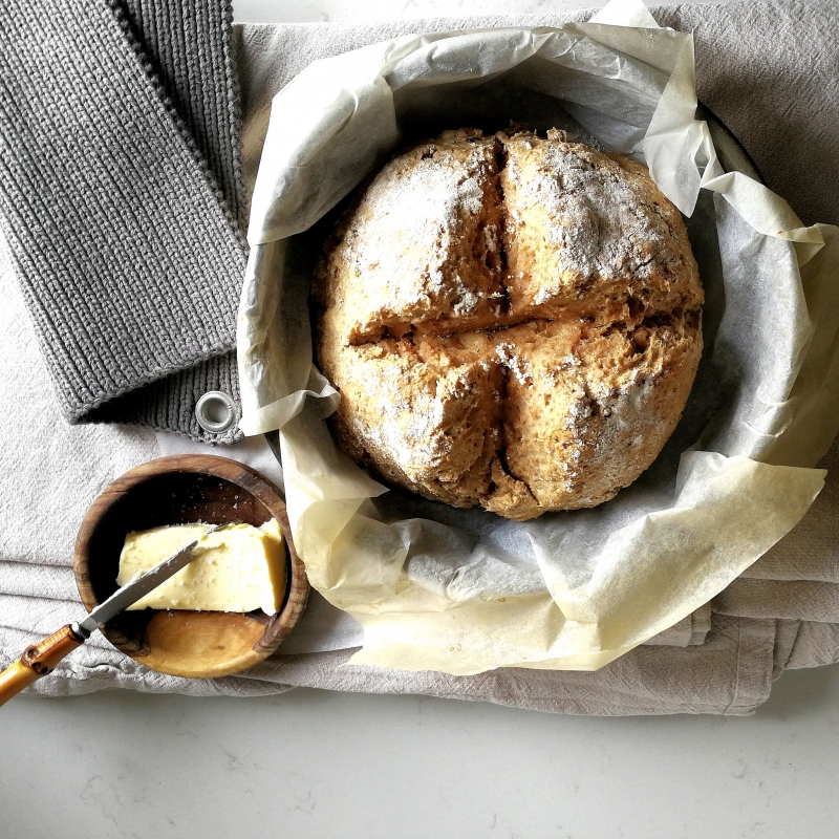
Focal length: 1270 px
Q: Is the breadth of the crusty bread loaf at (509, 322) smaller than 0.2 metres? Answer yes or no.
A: yes
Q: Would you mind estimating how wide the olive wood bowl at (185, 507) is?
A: ~0.115 metres
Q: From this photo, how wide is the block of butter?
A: ~0.042 metres
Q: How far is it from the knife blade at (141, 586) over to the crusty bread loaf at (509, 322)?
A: ~0.227 metres
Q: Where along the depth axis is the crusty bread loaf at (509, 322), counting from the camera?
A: ~0.561 metres
